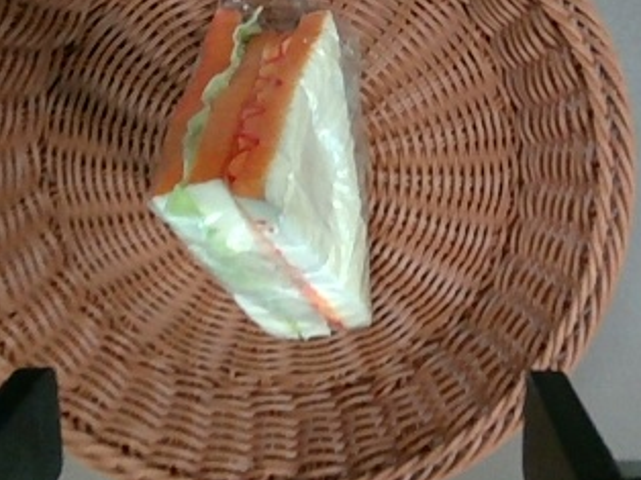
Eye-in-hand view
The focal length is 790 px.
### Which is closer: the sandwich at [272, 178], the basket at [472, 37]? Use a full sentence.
In this photo, of the sandwich at [272, 178] and the basket at [472, 37], the one closer to the camera is the sandwich.

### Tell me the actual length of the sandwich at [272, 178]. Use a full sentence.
The longest measurement of the sandwich at [272, 178] is around 14.1 centimetres.

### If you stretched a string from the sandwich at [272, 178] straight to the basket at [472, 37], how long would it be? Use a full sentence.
The 3D distance between the sandwich at [272, 178] and the basket at [472, 37] comes to 14.6 centimetres.

